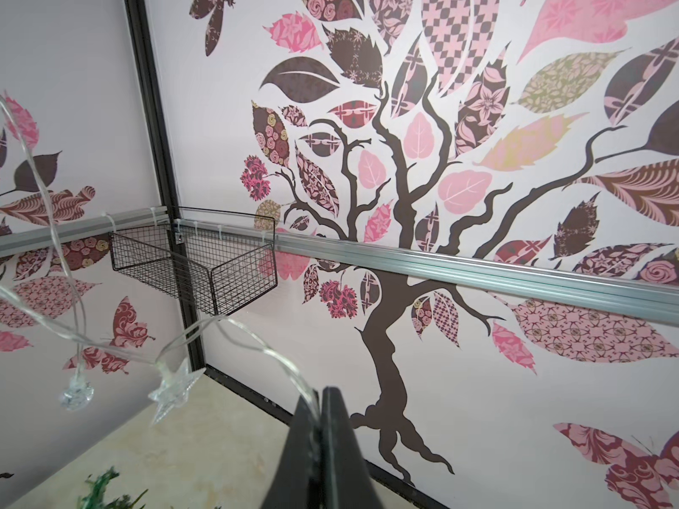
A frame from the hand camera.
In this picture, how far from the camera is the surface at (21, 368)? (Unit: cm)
53.8 cm
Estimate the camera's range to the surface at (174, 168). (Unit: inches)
27.3 in
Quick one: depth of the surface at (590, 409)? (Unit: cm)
42.8 cm
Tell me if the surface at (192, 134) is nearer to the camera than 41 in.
yes
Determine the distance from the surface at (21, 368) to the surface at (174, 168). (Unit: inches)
19.6 in
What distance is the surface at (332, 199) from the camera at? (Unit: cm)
51.5 cm
